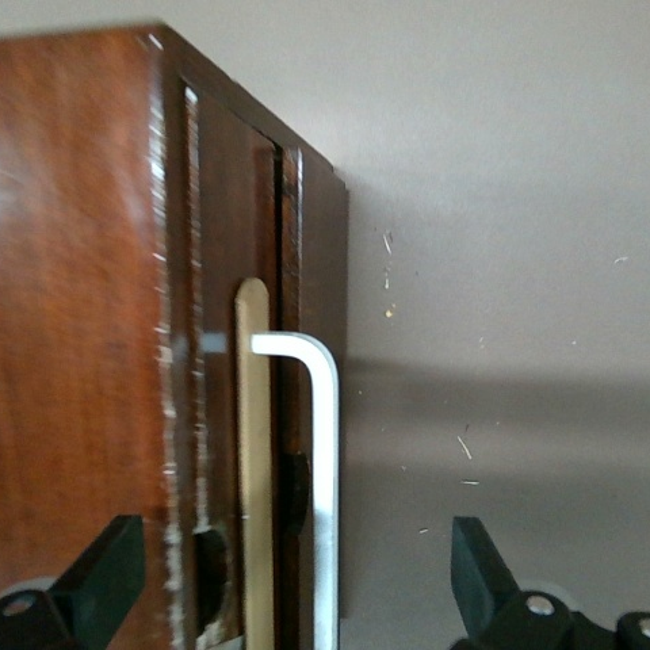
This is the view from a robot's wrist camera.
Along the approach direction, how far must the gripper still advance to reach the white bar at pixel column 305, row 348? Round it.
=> 4 cm
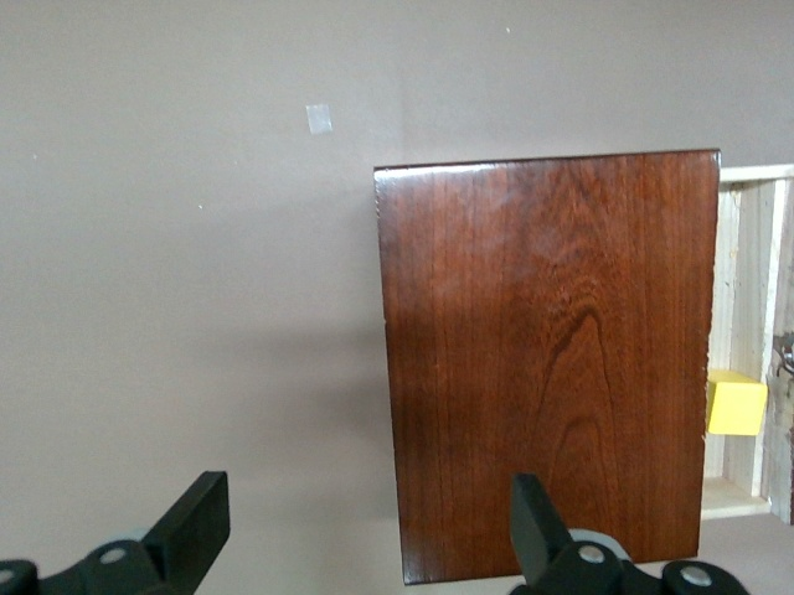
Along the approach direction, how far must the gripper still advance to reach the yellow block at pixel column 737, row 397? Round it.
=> 27 cm
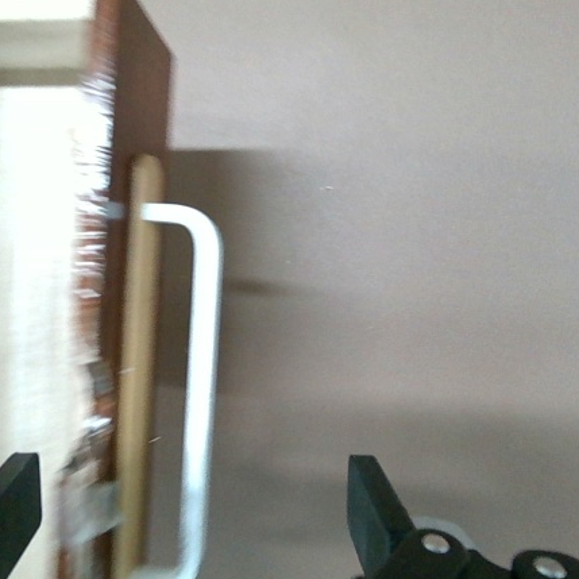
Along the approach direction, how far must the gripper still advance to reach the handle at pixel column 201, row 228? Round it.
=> 6 cm
